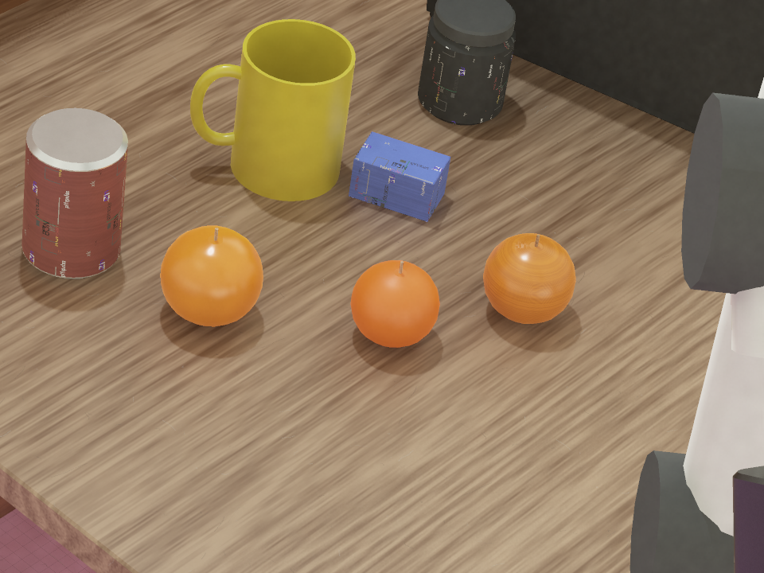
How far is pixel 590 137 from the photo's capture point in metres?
2.138

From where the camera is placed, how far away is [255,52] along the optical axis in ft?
6.610

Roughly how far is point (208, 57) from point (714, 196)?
103.2 centimetres

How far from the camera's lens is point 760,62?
6.773ft

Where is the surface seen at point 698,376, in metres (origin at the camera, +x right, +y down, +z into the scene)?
(0.237, 0.067, 1.925)

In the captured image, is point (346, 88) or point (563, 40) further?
point (563, 40)

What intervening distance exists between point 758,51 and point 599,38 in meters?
0.149

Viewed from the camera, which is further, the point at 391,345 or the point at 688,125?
the point at 688,125

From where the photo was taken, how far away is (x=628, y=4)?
210.1cm

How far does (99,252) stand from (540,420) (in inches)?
13.79

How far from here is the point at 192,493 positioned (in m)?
1.767

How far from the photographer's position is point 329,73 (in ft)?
6.679

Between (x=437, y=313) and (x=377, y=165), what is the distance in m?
0.171

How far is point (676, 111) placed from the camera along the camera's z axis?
84.75 inches

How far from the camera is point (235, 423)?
182.5 centimetres

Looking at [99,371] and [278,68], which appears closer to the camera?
[99,371]

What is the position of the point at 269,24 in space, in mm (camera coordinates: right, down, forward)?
(-88, -205, 2009)
